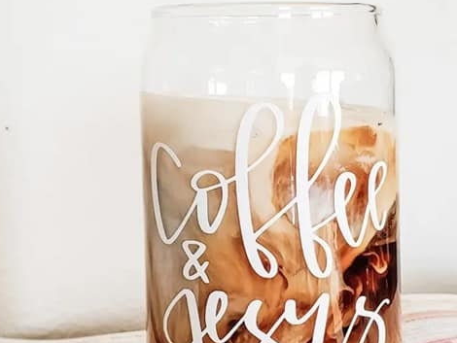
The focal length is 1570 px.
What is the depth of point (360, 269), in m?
0.441
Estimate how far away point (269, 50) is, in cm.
42.9
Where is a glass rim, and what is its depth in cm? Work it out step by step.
Pixel: (264, 11)
Opposite edges: (152, 11), (377, 9)
Span in pixels = sqrt((377 - 152)^2 + (11 - 9)^2) = 225 px
Real span: about 6.3 cm
Depth = focal length * real span / span in pixels = 1570 * 6.3 / 225 = 44.0 cm
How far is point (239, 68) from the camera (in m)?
0.431
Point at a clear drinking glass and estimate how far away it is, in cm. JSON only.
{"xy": [270, 240], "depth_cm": 43.1}
